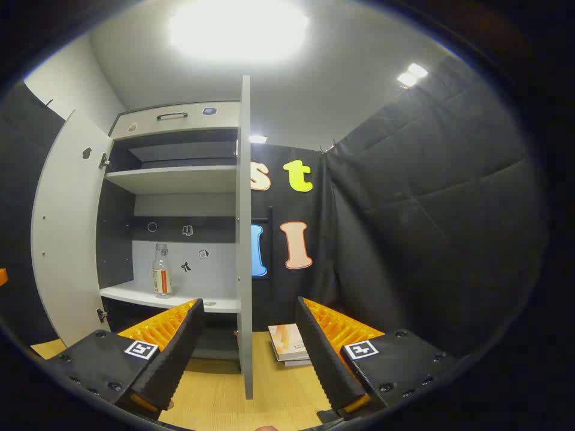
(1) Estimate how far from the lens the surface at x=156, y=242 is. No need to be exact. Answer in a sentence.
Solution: The surface at x=156, y=242 appears at a camera distance of 67 centimeters.
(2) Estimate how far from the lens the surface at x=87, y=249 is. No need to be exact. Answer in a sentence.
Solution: The surface at x=87, y=249 appears at a camera distance of 31 centimeters.
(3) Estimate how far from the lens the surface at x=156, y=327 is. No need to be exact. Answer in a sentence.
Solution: The surface at x=156, y=327 appears at a camera distance of 8 centimeters.
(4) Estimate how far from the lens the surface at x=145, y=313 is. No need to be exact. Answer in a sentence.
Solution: The surface at x=145, y=313 appears at a camera distance of 56 centimeters.
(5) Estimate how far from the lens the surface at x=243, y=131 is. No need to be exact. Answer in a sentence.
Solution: The surface at x=243, y=131 appears at a camera distance of 29 centimeters.
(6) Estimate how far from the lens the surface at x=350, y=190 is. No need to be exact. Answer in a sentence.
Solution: The surface at x=350, y=190 appears at a camera distance of 113 centimeters.
